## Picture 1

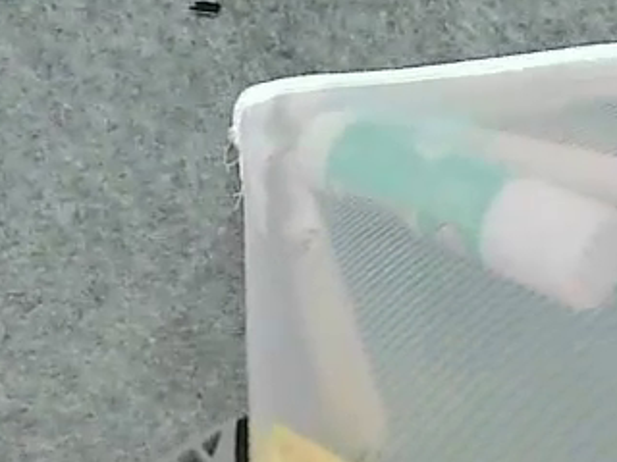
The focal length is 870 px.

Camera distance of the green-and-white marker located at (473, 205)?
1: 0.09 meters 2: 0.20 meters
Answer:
2
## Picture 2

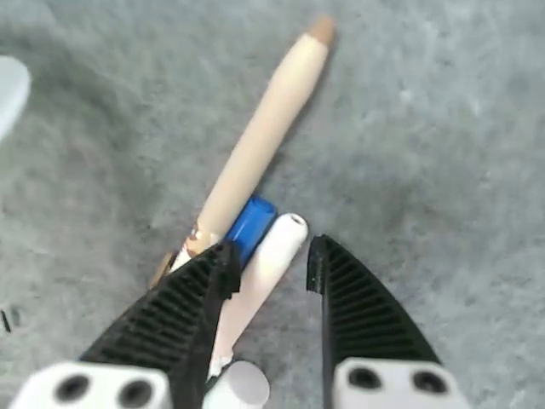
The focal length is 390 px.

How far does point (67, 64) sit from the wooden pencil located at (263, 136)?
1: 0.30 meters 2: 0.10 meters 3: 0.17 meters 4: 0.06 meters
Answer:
4
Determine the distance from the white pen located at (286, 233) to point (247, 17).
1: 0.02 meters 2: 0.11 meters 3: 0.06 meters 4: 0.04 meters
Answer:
3
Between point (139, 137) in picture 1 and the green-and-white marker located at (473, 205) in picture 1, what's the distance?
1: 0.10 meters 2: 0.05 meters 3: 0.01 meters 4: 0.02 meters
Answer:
1
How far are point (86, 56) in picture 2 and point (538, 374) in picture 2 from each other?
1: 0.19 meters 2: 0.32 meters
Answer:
1
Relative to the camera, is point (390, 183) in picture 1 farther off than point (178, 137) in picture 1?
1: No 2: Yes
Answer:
1
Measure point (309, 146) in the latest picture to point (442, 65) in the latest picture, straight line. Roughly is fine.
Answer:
0.04 meters.
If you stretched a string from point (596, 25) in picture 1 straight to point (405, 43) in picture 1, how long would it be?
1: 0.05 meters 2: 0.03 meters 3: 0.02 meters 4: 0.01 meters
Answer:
1
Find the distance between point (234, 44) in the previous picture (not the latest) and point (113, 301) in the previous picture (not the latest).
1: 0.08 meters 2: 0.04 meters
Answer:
1
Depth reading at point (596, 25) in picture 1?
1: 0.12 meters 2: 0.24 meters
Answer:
2
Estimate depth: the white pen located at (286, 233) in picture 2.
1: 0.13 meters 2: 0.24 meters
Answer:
1
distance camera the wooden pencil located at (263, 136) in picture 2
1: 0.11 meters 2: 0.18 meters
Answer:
1
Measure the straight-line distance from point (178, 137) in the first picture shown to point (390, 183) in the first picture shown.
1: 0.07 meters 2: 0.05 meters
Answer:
1
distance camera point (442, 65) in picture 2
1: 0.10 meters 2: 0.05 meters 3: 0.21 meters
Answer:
1
